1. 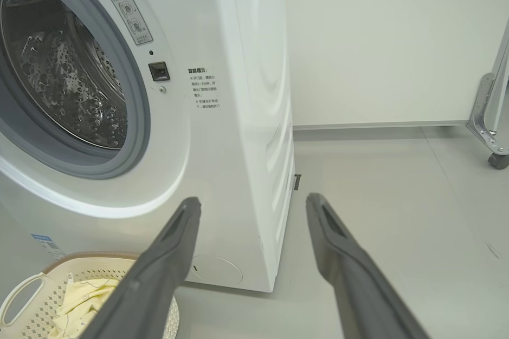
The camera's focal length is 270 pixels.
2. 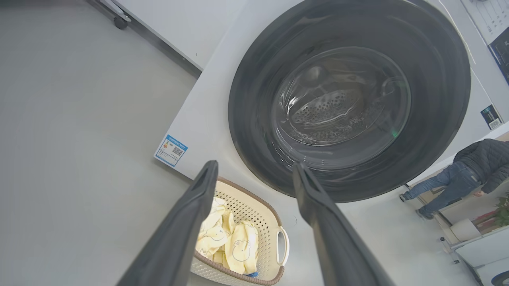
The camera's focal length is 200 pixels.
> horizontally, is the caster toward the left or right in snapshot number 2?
Left.
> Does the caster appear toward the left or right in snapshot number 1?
Right.
